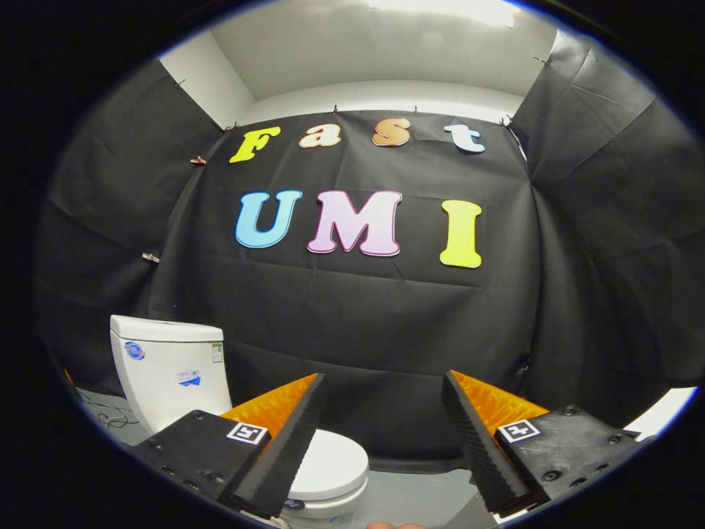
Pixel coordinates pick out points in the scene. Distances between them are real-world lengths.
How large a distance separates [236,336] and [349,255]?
0.63 m

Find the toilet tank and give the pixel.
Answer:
(168,371)

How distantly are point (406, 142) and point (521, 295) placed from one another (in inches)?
41.08

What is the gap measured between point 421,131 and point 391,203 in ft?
2.15

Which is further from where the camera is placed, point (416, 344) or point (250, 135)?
point (250, 135)

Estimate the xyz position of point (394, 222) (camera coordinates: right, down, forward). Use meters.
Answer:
(0.166, -0.192, 0.942)

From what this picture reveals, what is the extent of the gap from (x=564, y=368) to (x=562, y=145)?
1034 mm

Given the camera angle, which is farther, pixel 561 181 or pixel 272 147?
pixel 272 147

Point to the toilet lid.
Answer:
[333, 464]

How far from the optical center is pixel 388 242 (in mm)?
914

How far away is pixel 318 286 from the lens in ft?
2.98

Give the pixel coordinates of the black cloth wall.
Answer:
(367, 330)

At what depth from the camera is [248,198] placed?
117.7cm

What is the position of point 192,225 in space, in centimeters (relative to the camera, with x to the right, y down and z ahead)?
(-97.8, -27.8, 120.6)

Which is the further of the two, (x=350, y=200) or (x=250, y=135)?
(x=250, y=135)

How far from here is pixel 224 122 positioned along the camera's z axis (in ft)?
5.43

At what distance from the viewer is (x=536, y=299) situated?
70.9 cm

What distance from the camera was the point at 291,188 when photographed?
1.13m

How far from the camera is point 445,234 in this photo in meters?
0.88

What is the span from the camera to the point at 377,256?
90.3 centimetres
